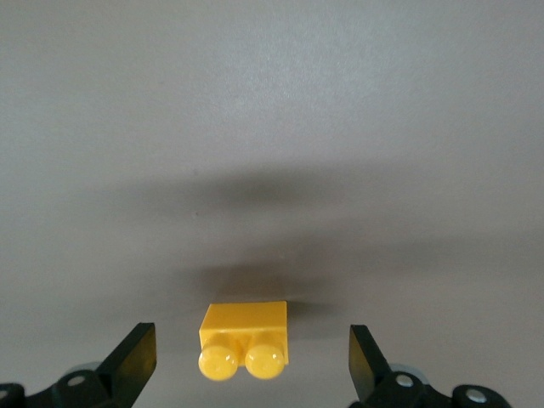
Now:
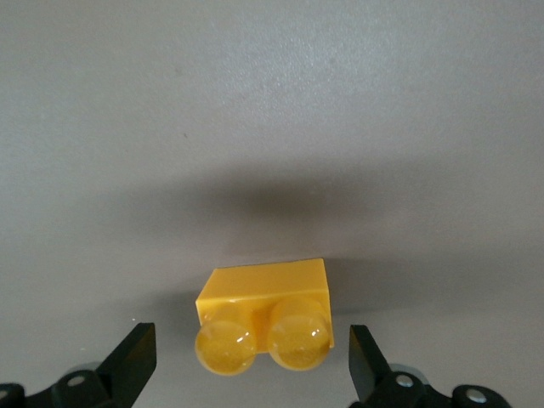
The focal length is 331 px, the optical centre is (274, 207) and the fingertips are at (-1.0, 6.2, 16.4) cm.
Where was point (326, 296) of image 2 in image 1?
[285, 331]
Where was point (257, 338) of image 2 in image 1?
[238, 357]
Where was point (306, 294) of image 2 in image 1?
[272, 329]
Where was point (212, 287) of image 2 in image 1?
[209, 319]
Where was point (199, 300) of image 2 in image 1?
[201, 329]
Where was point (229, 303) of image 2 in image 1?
[221, 333]
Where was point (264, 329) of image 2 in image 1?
[243, 352]
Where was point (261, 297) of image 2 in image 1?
[242, 330]
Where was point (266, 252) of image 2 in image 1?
[247, 295]
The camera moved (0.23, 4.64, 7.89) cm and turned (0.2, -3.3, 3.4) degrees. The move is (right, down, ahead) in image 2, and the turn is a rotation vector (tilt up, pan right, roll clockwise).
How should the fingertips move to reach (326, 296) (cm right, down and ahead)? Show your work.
In image 1: (285, 331)
Lens distortion: small
With the camera's turn undone = (285, 331) rotated by (-0.2, 3.3, -3.4) degrees = (312, 331)
Shift in y = 331 - 296 = 35 px
Pixels from centre = 331 - 207 = 124 px
Depth = (focal length · move down - pixels from centre · move ahead) / shift = (331 · 4.64 - 124 · 7.89) / 35 = (1535.84 - 978.36) / 35 = 557.48 / 35 = 15.9 cm
Right of the camera = (x - centre x) · depth / focal length = (326 - 274) · 15.9 / 331 = 2.5 cm
Down from the camera = (y - centre y) · depth / focal length = (296 - 207) · 15.9 / 331 = 4.3 cm
From the fingertips = (right, down, depth) - fingertips = (2.5, 4.3, 15.9) - (-1.0, 6.2, 16.4) = (3.5, -1.9, -0.5) cm
Would closing now pinch that exact spot? no
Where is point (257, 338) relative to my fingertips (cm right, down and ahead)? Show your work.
In image 1: (238, 357)
Lens distortion: small, but the point shifts too little to triangulate reliably
Depth ≈ 14.9 cm
Right of the camera = (x - centre x) · depth / focal length = (257 - 274) · 14.9 / 331 = -0.8 cm
Down from the camera = (y - centre y) · depth / focal length = (338 - 207) · 14.9 / 331 = 5.9 cm
From the fingertips = (right, down, depth) - fingertips = (-0.8, 5.9, 14.9) - (-1.0, 6.2, 16.4) = (0.2, -0.3, -1.5) cm
Would closing now pinch that exact spot? yes
